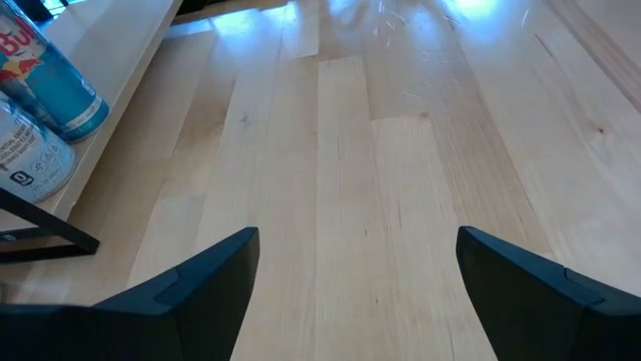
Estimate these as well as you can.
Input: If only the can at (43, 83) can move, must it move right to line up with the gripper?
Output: yes
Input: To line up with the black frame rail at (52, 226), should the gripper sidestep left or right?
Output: left
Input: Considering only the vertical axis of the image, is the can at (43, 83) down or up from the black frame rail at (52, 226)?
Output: up
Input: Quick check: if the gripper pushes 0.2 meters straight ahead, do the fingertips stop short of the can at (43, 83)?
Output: no
